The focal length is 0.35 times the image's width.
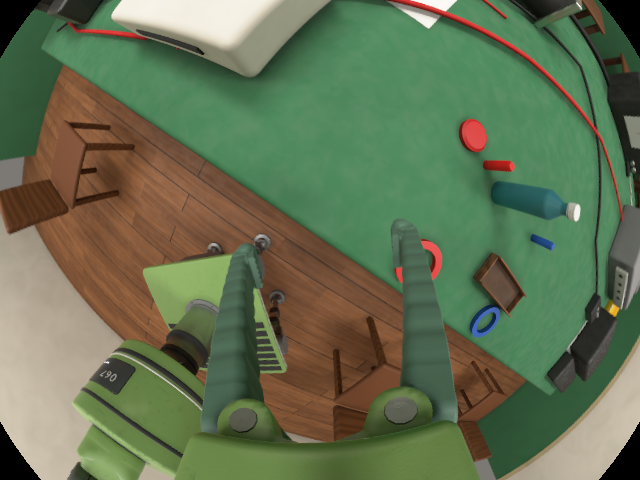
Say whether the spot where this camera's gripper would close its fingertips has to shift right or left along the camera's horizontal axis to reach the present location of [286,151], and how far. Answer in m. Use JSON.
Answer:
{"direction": "left", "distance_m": 0.064}

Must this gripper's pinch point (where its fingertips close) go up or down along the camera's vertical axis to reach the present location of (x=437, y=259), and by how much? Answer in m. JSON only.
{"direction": "down", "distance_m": 0.031}

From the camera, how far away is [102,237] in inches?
47.71

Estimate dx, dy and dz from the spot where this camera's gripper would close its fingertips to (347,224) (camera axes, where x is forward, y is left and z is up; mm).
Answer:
(178, -47, 38)

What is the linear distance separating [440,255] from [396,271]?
0.102 m

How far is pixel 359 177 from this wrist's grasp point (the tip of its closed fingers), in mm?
205

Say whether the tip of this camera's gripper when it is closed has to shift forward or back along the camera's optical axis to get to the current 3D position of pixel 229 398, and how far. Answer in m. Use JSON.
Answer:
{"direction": "back", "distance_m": 0.175}

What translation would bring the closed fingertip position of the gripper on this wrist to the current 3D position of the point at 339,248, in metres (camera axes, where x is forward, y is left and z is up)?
(0.196, -0.033, -0.008)

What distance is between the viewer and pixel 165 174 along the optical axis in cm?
108.7

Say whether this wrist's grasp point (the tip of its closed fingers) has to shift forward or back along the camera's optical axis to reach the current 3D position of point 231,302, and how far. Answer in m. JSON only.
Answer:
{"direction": "back", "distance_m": 0.108}

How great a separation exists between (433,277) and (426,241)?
87 mm

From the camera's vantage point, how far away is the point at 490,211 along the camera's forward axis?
15.65 inches

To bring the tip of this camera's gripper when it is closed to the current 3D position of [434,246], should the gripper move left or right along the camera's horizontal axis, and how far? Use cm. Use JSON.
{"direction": "right", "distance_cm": 22.6}

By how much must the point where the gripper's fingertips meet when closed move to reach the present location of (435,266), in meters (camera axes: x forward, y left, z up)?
(0.186, -0.237, -0.047)

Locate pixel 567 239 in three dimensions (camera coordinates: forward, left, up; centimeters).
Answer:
(41.4, -84.7, 0.2)

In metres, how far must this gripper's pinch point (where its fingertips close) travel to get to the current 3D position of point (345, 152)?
0.219

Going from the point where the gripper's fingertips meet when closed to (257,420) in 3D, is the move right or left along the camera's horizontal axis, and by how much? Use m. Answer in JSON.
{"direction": "left", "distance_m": 0.023}

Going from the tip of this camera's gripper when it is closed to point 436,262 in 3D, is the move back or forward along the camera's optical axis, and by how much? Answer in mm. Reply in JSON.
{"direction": "forward", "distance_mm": 183}

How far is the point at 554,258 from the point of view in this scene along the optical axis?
0.434 m

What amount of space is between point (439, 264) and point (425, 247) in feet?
0.185
